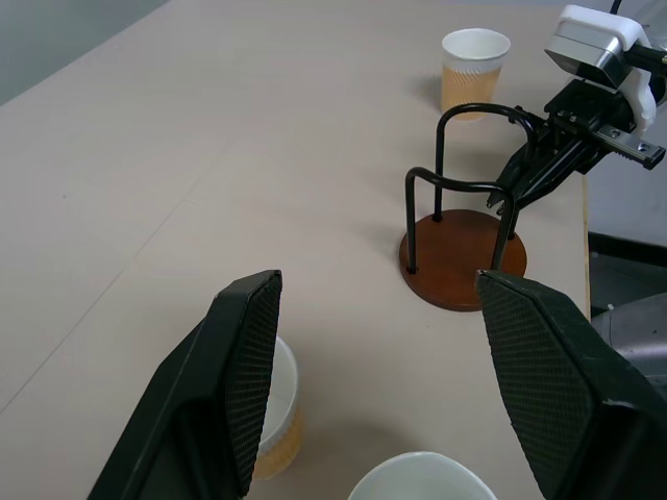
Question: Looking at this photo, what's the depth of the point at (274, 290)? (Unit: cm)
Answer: The depth is 9.5 cm.

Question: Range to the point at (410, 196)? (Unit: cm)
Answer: I'd say 30.4 cm.

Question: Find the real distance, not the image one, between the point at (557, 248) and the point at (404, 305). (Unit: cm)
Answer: approx 14.8 cm

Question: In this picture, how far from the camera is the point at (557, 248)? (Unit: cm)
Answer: Its depth is about 35.9 cm.

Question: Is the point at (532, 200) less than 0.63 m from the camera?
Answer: Yes

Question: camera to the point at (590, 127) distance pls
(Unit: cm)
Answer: About 26.5 cm from the camera.

